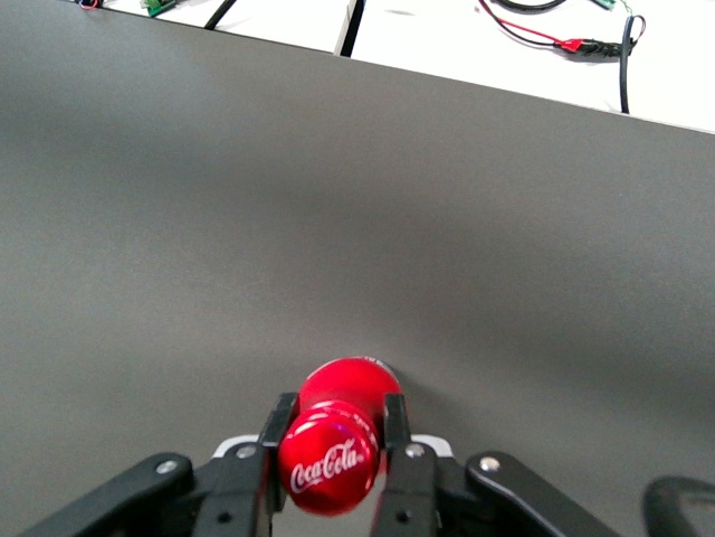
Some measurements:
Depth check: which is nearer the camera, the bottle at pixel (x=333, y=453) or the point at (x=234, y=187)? the bottle at pixel (x=333, y=453)
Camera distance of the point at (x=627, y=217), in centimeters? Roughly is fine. approx. 31cm
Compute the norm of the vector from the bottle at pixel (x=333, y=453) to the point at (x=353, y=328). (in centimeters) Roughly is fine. approx. 18cm
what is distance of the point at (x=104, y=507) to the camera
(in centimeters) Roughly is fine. approx. 9cm
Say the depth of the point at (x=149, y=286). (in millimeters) approx. 310mm
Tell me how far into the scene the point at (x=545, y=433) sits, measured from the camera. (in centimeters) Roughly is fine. approx. 28cm
